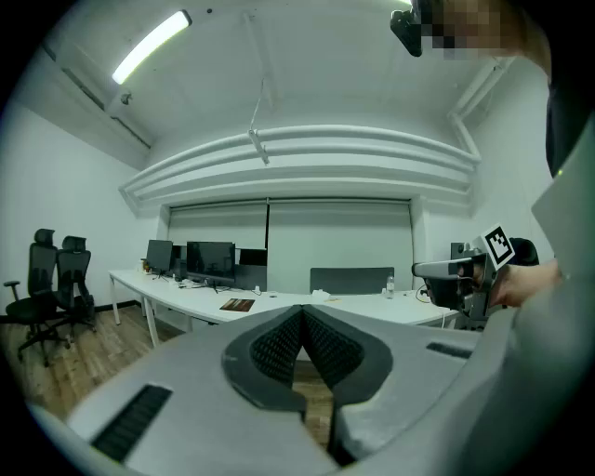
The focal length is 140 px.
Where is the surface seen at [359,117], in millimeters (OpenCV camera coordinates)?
(777, -1528, 1394)

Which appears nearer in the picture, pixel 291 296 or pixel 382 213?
pixel 291 296

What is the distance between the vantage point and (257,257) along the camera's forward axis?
1.633m

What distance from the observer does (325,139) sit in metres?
1.283

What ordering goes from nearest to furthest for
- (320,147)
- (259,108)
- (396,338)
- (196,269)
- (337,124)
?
(396,338) < (320,147) < (196,269) < (337,124) < (259,108)

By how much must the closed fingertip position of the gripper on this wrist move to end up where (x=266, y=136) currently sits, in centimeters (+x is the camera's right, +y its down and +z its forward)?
(-26.5, -86.1, 86.1)

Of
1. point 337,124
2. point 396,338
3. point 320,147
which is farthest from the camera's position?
point 337,124

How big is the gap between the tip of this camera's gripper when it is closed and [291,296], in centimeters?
120.5

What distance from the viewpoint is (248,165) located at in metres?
1.429

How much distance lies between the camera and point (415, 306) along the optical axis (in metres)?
0.764

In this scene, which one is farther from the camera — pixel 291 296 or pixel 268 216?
pixel 268 216

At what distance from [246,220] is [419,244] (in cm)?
209.9

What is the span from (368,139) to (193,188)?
229.8 centimetres

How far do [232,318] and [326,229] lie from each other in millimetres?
1248

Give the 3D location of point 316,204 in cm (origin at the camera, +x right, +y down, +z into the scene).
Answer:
(21.3, -37.6, 162.3)

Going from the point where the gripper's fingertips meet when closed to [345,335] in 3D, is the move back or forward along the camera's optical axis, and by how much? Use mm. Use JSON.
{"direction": "back", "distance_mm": 49}

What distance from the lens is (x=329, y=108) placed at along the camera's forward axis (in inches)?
57.01

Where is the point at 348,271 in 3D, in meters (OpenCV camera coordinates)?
(0.452, 0.311, 1.220)

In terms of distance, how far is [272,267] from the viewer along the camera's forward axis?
1.591 metres

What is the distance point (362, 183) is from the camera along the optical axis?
4.542ft

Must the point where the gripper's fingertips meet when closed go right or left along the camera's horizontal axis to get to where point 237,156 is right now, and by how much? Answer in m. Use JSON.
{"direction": "left", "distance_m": 0.600}

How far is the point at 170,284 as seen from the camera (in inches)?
45.70

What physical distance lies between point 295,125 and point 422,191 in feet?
5.722

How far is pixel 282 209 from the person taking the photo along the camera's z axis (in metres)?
1.664

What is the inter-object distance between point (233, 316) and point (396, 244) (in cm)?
174.1

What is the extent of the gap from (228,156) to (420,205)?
215.9 cm

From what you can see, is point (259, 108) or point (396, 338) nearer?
point (396, 338)
